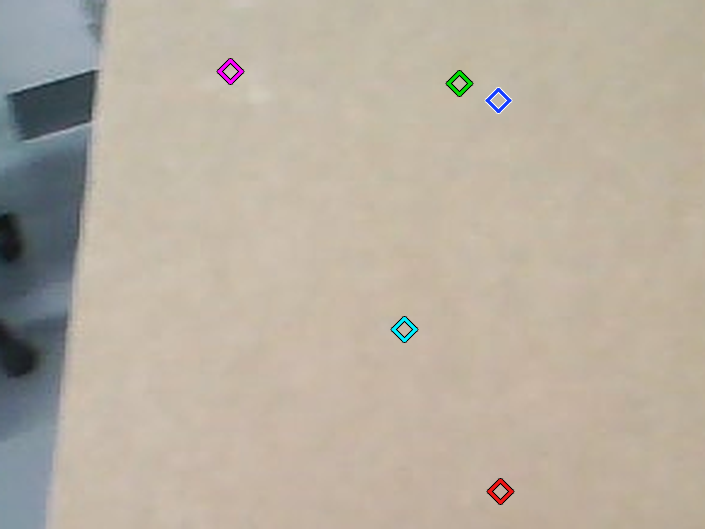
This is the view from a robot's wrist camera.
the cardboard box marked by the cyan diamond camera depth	7.9 cm.
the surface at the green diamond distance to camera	8.3 cm.
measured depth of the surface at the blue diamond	8.3 cm.
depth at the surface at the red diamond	7.7 cm.
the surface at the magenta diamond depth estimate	8.4 cm.
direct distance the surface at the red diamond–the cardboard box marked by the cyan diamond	1.2 cm.
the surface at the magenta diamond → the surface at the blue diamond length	1.9 cm.
